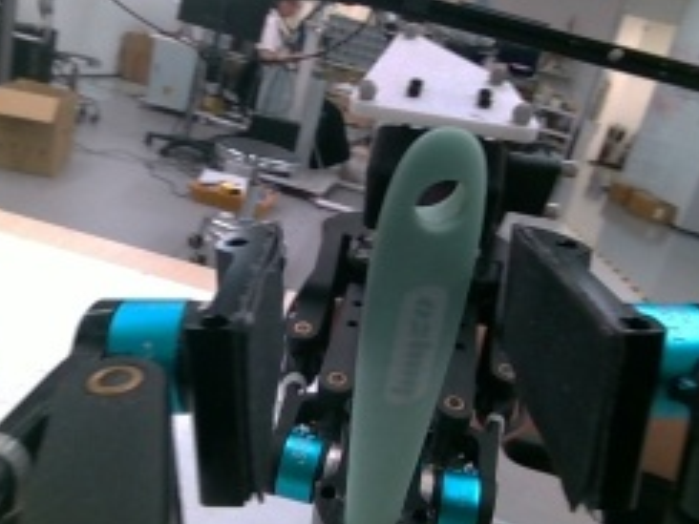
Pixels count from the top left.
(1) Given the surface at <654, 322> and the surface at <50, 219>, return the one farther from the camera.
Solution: surface at <50, 219>
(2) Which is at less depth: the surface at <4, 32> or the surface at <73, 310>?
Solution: surface at <73, 310>
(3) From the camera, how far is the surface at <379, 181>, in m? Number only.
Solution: 0.18
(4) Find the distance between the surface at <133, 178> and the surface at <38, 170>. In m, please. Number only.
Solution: 0.47
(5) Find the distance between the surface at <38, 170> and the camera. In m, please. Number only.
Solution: 2.78
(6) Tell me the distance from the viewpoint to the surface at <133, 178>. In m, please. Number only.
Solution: 3.13
